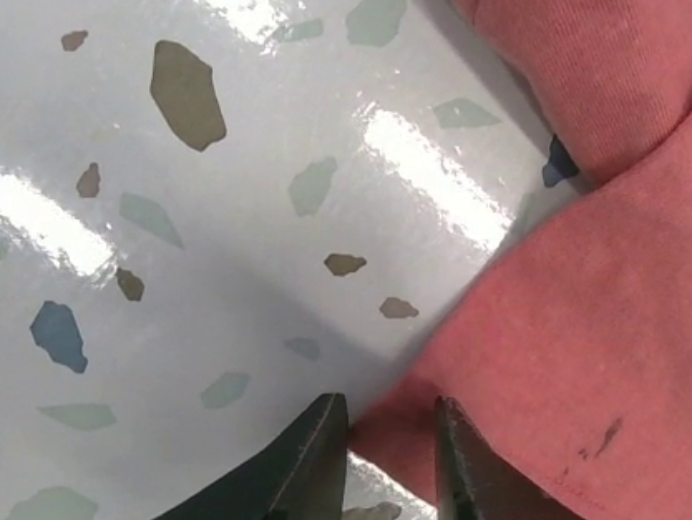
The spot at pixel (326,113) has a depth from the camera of 14 centimeters.
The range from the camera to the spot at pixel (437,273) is 15 centimeters.
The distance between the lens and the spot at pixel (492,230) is 15 centimeters.
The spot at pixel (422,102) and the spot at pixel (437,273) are 4 centimeters apart.
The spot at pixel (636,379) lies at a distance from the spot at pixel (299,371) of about 9 centimeters.
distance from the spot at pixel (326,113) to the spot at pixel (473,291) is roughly 5 centimeters
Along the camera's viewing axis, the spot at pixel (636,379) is 16 centimeters out.
